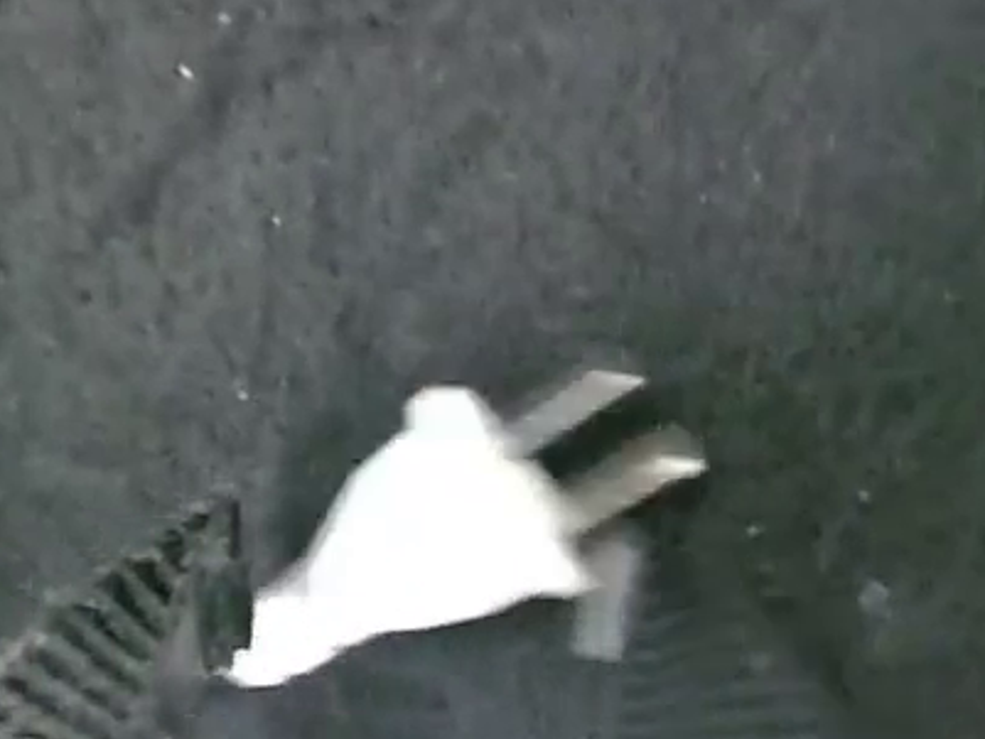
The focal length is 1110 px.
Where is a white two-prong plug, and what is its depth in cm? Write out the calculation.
Position in the image: (448, 529)
Edges: (417, 394), (480, 616)
Size in pixels = sqrt((480 - 417)**2 + (616 - 394)**2) = 231 px
Physical size ~ 2.5 cm
Depth = focal length * physical size / size in pixels = 1110 * 2.5 / 231 = 12.0 cm
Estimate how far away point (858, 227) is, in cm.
11.4
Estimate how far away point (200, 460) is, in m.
0.13
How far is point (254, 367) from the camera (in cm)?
12.6
